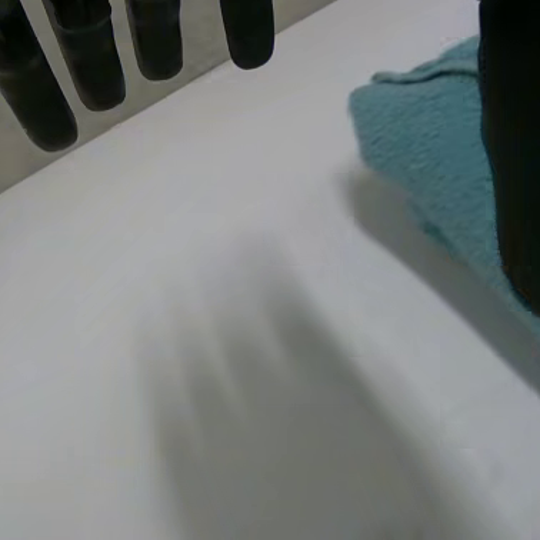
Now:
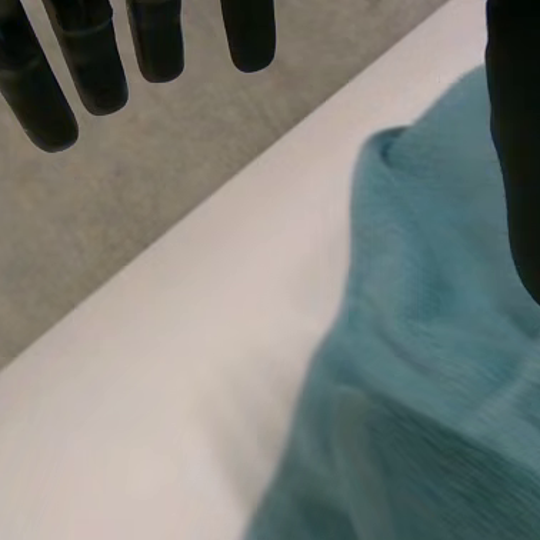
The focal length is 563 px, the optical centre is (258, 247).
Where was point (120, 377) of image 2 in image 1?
[165, 200]
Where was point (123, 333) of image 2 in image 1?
[168, 157]
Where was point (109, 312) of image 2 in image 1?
[150, 135]
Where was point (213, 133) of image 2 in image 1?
out of view
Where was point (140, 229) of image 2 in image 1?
[193, 53]
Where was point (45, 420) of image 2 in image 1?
[74, 233]
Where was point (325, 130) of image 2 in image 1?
out of view
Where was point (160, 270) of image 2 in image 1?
[213, 100]
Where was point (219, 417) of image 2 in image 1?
[290, 250]
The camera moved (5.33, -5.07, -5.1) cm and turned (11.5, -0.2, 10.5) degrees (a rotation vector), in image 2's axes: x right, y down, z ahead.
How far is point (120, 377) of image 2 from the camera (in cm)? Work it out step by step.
Same point in image 1: (165, 200)
Lens distortion: small
With the camera's turn undone = (165, 200) rotated by (-11.5, 0.2, -10.5) degrees = (170, 331)
Disparity in x = 170 - 120 = 50 px
Pixels from centre = 170 - 258 = -88 px
Depth = (focal length * move right - pixels from centre * move ahead) / disparity = (563 * 5.33 - (-88) * (-5.1)) / 50 = (3000.79 - 448.8) / 50 = 2551.99 / 50 = 51.0 cm
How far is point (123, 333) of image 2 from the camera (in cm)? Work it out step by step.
Same point in image 1: (168, 157)
Lens distortion: small
With the camera's turn undone = (168, 157) rotated by (-11.5, 0.2, -10.5) degrees = (166, 288)
Disparity in y = 288 - 333 = -45 px
Pixels from centre = 288 - 247 = 41 px
Depth = (focal length * move down - pixels from centre * move ahead) / disparity = (563 * (-5.07) - 41 * (-5.1)) / (-45) = (-2854.41 - (-209.1)) / (-45) = -2645.31 / (-45) = 58.8 cm
